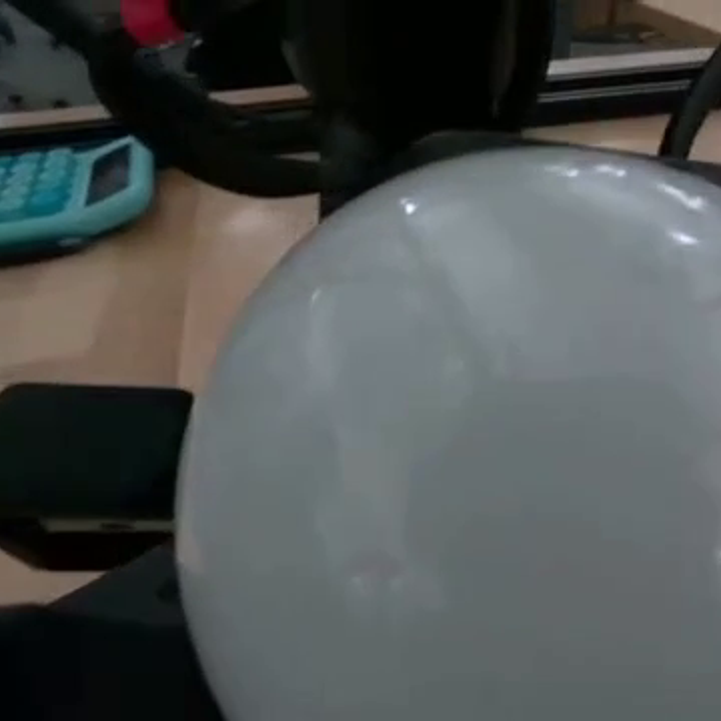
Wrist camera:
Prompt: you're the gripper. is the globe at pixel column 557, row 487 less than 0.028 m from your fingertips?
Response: no

